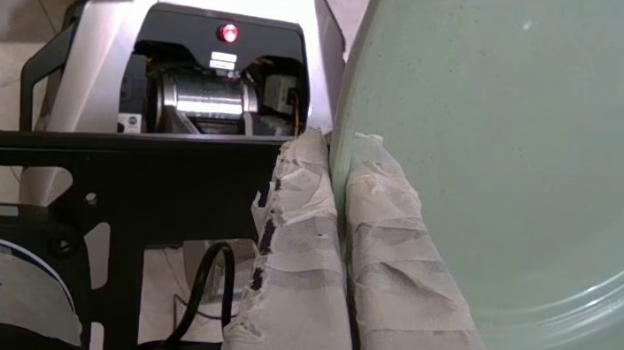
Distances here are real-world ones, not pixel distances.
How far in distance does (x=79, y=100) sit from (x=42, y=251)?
648 millimetres

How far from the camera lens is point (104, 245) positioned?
269 millimetres

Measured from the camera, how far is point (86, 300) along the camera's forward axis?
0.856ft

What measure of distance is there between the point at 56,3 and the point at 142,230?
87.6 cm

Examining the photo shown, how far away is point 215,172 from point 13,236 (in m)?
0.092

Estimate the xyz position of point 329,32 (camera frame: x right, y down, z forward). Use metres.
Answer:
(0.028, -0.241, 0.980)

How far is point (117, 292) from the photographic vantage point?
0.278 metres

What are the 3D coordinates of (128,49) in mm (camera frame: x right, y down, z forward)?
(-270, -184, 838)

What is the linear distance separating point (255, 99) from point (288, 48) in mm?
100

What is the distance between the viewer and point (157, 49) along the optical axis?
34.84 inches

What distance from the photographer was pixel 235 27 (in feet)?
2.953

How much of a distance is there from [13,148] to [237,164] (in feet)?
0.328

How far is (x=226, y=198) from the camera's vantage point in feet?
0.921

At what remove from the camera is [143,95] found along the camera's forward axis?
0.904 meters

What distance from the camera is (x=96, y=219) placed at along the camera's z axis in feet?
0.853

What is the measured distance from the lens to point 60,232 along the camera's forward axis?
0.811ft

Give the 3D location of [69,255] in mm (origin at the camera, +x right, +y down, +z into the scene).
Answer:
(-108, 36, 251)
